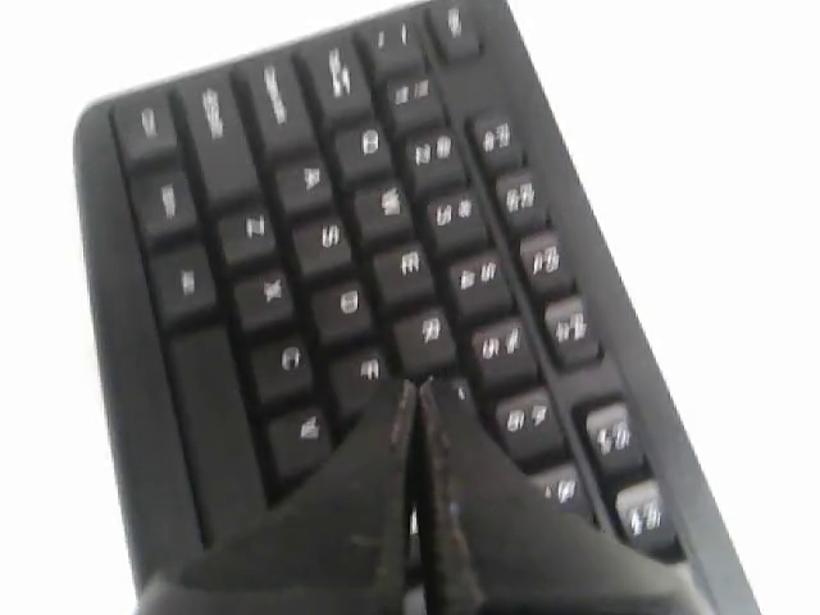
Q1. What's the approach distance from the fingertips to the blurred letter keys at x=349, y=305, in m?
A1. 0.058

Q2. Estimate the sideways and vertical offset of the blurred letter keys at x=349, y=305 from the gripper's line of sight. Use m. Positive means right and up.
A2. [-0.017, 0.007]

